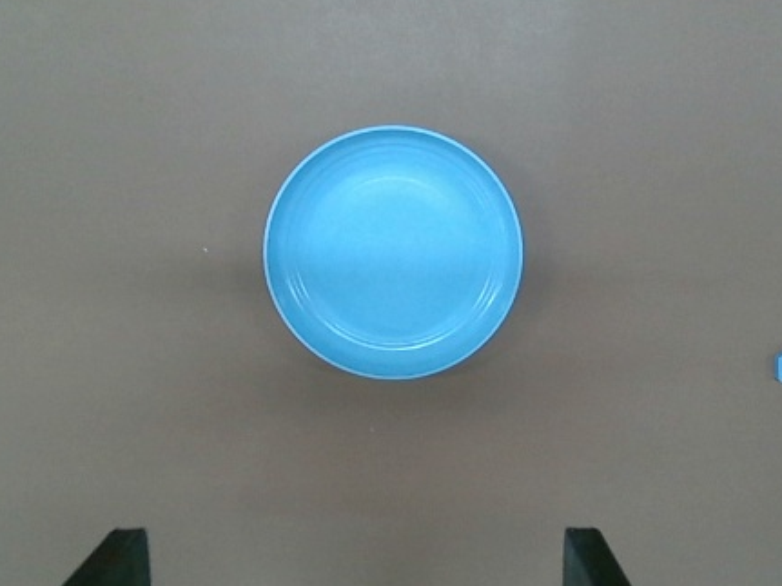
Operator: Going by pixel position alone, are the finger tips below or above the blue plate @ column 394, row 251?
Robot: below
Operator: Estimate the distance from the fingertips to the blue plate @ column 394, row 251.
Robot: approx. 40.1 centimetres
